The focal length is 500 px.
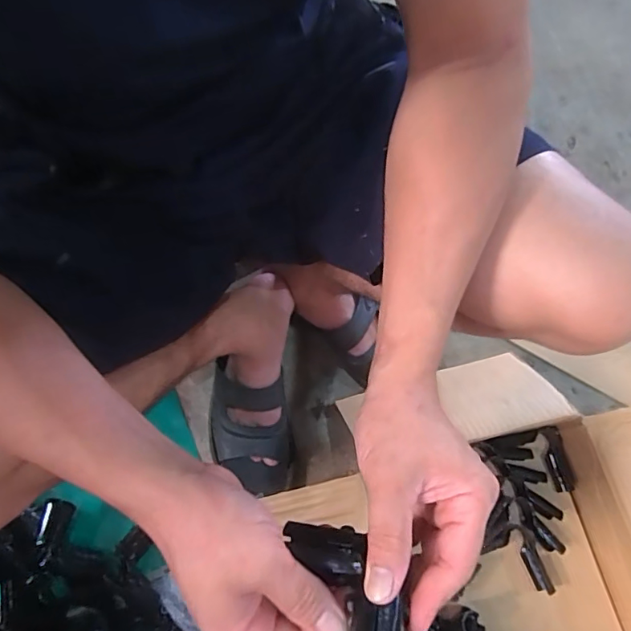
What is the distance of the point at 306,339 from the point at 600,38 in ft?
3.003

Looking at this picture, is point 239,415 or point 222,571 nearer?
point 222,571

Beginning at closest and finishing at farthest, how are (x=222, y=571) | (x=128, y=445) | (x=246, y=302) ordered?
(x=222, y=571) → (x=128, y=445) → (x=246, y=302)

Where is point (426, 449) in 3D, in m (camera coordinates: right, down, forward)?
(0.066, 0.080, 0.297)

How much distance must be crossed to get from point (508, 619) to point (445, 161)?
56.1cm

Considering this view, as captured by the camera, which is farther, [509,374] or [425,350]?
[509,374]

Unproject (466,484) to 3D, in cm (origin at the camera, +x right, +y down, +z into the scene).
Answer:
(8.8, 9.9, 29.2)

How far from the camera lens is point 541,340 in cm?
41.5

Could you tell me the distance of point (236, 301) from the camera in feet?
1.976

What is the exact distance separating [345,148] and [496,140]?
14.8cm

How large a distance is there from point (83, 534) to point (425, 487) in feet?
1.781

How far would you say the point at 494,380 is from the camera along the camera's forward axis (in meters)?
0.639

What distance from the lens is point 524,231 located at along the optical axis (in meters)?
0.378

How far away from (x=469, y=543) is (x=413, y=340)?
0.409 ft

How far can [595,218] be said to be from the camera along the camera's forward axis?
0.361 metres

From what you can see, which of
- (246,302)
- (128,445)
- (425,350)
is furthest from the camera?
(246,302)

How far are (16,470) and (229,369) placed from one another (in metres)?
0.321

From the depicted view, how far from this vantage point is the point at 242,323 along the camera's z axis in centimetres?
59.9

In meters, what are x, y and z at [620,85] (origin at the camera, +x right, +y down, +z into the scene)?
(0.587, -0.444, 0.963)

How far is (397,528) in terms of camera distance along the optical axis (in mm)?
282

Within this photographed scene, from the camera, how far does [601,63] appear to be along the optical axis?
1.010m

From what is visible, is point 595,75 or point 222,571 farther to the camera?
point 595,75

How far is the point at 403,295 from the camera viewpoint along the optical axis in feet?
1.132
